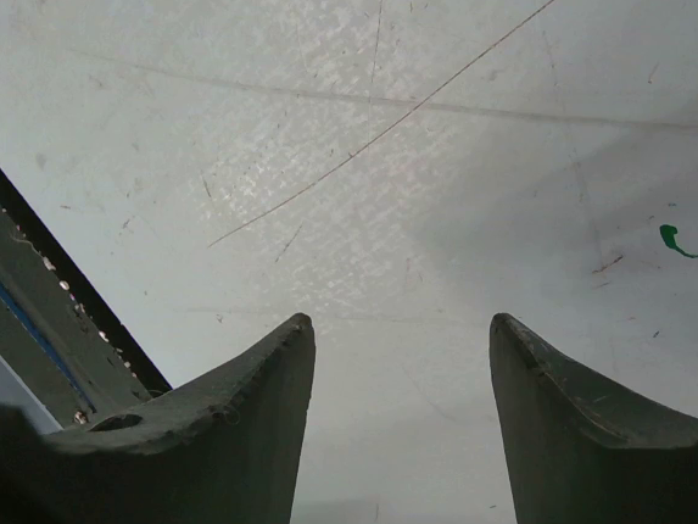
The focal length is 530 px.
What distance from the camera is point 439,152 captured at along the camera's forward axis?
153mm

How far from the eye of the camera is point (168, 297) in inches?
9.99

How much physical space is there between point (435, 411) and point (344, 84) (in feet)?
0.410

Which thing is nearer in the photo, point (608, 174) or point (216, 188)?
point (608, 174)

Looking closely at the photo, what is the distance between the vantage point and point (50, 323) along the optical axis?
1.044 ft

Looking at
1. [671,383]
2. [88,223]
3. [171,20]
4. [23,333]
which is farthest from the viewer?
[23,333]

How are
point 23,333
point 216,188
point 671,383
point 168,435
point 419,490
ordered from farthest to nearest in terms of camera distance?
point 23,333 → point 419,490 → point 216,188 → point 671,383 → point 168,435

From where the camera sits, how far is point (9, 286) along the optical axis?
0.322 meters

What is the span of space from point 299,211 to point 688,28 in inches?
5.04

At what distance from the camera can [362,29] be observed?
148mm

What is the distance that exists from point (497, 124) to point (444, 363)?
89mm

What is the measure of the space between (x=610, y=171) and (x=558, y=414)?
0.078 meters

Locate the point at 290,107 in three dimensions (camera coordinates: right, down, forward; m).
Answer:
(-0.018, -0.050, 0.172)

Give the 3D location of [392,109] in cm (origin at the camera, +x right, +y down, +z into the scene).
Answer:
(1.3, -4.5, 15.4)

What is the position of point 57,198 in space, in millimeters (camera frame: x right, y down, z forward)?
(-136, -30, 260)

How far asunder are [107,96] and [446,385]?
6.71 inches

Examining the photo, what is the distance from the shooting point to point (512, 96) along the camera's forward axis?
0.442ft

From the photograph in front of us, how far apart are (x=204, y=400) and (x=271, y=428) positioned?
0.067 ft

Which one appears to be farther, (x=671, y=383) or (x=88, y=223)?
(x=88, y=223)

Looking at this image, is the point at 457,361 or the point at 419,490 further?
the point at 419,490

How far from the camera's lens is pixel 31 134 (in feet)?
0.811

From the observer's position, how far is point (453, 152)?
150 millimetres

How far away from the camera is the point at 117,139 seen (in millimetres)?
220
